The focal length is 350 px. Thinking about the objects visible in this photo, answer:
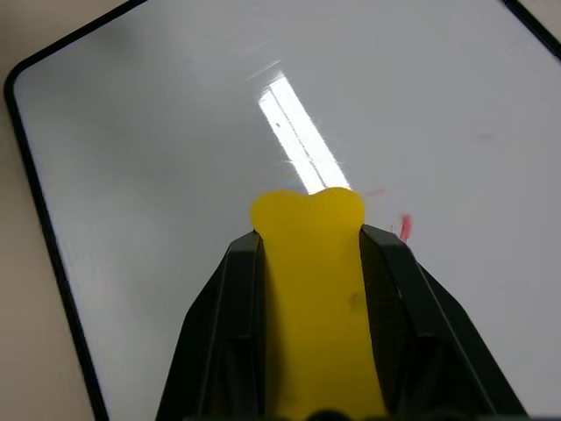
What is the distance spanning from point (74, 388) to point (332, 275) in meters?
0.108

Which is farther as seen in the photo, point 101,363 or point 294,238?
point 101,363

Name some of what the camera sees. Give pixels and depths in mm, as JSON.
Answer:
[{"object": "eraser", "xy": [316, 262], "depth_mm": 91}]

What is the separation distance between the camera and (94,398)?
128mm

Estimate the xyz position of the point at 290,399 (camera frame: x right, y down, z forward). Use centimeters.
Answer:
(0.3, 4.4, 8.0)

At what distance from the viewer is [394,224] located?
130 millimetres

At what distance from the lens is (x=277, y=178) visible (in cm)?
14.0

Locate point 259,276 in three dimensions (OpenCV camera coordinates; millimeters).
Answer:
(-4, 14, 74)

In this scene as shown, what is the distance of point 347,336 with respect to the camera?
0.084 metres

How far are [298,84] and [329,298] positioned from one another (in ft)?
0.324

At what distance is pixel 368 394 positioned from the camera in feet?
0.262

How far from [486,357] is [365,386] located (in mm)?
31

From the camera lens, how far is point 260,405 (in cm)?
6.8

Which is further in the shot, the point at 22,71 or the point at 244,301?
the point at 22,71

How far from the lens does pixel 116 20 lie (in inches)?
6.60

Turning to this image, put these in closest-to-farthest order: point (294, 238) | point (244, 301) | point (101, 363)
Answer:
point (244, 301)
point (294, 238)
point (101, 363)

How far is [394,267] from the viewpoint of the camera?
0.072 metres
